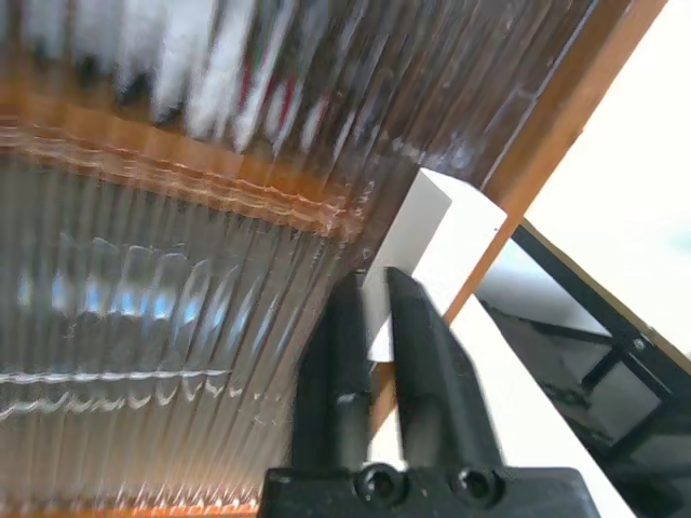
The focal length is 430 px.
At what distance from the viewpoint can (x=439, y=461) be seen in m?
0.067

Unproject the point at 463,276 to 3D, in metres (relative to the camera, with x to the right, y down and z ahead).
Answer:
(0.036, 0.005, 0.122)

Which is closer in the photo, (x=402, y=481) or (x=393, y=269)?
(x=402, y=481)

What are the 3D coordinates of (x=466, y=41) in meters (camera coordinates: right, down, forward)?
(0.036, -0.061, 0.120)

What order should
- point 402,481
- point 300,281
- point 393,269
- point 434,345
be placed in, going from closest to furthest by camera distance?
point 402,481 < point 434,345 < point 393,269 < point 300,281

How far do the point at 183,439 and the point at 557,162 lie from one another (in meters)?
0.182

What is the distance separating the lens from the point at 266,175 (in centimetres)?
12.9

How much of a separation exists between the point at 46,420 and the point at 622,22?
23.0cm

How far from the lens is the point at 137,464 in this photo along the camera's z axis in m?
0.182

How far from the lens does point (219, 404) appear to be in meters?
0.177

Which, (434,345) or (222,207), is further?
(222,207)

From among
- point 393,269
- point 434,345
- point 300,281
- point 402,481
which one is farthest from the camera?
point 300,281

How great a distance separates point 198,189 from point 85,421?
4.29 inches

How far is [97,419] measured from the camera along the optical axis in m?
0.165

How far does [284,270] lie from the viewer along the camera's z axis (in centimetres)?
14.8

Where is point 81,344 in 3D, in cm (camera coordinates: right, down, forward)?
(-8.8, 3.0, 14.5)

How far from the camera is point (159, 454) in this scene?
0.183 metres

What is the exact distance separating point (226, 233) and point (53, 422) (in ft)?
0.342

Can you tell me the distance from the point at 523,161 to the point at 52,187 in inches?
5.46

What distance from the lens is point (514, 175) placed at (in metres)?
0.136

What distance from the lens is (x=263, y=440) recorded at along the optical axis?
19.4cm

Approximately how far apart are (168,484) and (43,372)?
0.081m

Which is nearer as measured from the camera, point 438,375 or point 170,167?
point 438,375
